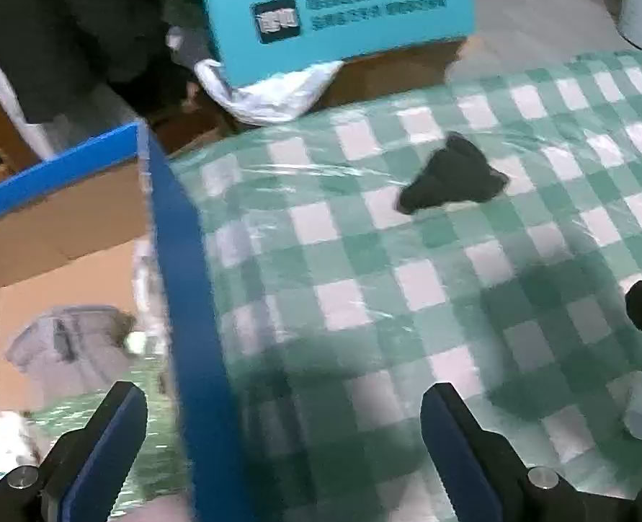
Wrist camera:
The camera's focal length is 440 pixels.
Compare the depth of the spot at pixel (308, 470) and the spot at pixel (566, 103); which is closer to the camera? the spot at pixel (308, 470)
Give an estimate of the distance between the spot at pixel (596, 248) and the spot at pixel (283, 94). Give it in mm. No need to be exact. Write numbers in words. three hundred eighty millimetres
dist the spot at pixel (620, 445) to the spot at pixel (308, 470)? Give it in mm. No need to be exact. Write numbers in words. two hundred thirteen millimetres
